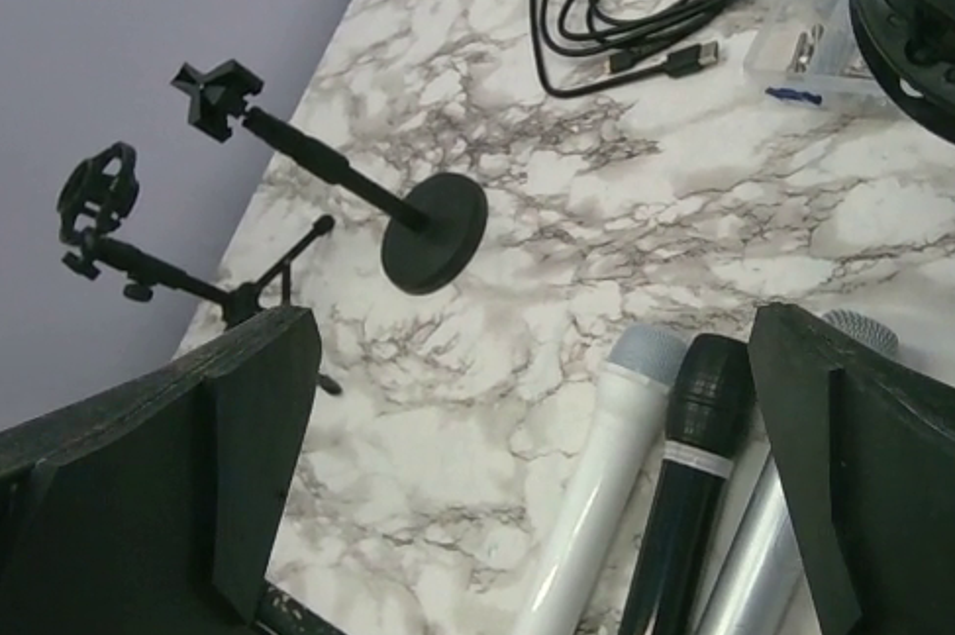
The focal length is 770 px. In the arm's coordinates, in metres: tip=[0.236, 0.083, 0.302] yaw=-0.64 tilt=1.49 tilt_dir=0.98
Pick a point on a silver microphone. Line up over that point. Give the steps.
Silver microphone: at (763, 567)
Going straight down, the gripper lands at: (917, 558)
Gap right in the picture ≈ -0.062 m
Gap up in the picture ≈ -0.002 m
Picture right, in the arm's axes = (cos(yaw), sin(yaw)) = (cos(-0.64), sin(-0.64)) = (0.802, -0.597)
Picture up, in the arm's axes = (-sin(yaw), cos(yaw)) = (0.597, 0.802)
Move = gap right × picture right + gap up × picture up = -0.062 × (0.802, -0.597) + (-0.002) × (0.597, 0.802) = (-0.051, 0.035) m
Target = tip + move = (0.236, 0.083) + (-0.051, 0.035) = (0.185, 0.118) m
Distance to move = √((-0.051)² + 0.035²) = 0.062 m
Lined up already (within 0.02 m)? 0.062 ≥ 0.02, so no
